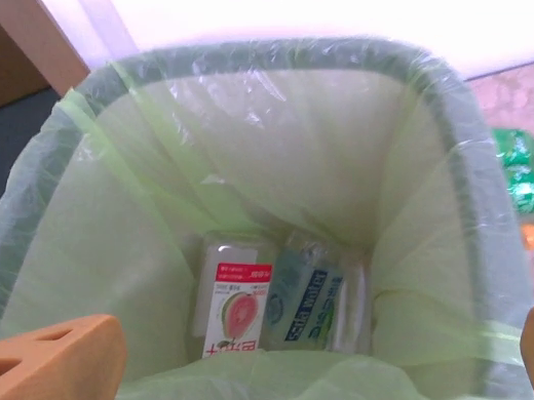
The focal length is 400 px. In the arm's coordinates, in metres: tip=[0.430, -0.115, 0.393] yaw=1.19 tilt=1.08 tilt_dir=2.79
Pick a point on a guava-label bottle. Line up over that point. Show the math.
Guava-label bottle: pixel (235, 308)
Going straight down, the gripper lands at: (331, 390)
Offset right in the image ≈ -0.091 m
Offset up in the image ≈ 0.091 m
Image right, in the arm's axes = (cos(yaw), sin(yaw)) = (cos(1.19), sin(1.19)) = (0.372, 0.928)
Image up, in the arm's axes = (-sin(yaw), cos(yaw)) = (-0.928, 0.372)
Move = offset right × image right + offset up × image up = -0.091 × (0.372, 0.928) + 0.091 × (-0.928, 0.372) = (-0.118, -0.051) m
Goal = tip + move = (0.430, -0.115) + (-0.118, -0.051) = (0.312, -0.166) m
Length of the move = √((-0.118)² + (-0.051)²) = 0.129 m
Already lined up (within 0.02 m)? 0.129 ≥ 0.02, so no
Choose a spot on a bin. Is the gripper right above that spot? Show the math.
Bin: pixel (448, 174)
Going straight down, the gripper lands at: (331, 390)
Offset right in the image ≈ 0.063 m
Offset up in the image ≈ 0.100 m
Image right, in the arm's axes = (cos(yaw), sin(yaw)) = (cos(1.19), sin(1.19)) = (0.372, 0.928)
Image up, in the arm's axes = (-sin(yaw), cos(yaw)) = (-0.928, 0.372)
Move = offset right × image right + offset up × image up = 0.063 × (0.372, 0.928) + 0.100 × (-0.928, 0.372) = (-0.069, 0.096) m
Goal = tip + move = (0.430, -0.115) + (-0.069, 0.096) = (0.361, -0.019) m
Length of the move = √((-0.069)² + 0.096²) = 0.118 m
Lined up (within 0.02 m)? 0.118 ≥ 0.02, so no
